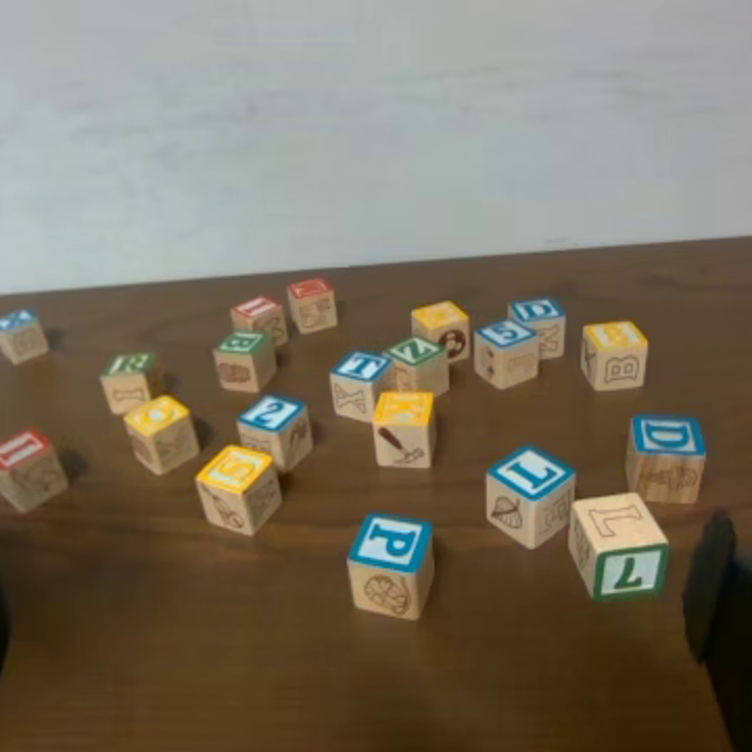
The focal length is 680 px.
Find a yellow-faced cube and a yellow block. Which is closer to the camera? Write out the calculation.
Yellow-faced cube: at (239, 479), depth: about 33.6 cm
Yellow block: at (161, 410), depth: about 39.6 cm
Comparison: 33.6 < 39.6
Answer: yellow-faced cube
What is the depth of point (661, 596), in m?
0.286
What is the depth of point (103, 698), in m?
0.275
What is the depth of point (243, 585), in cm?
31.8
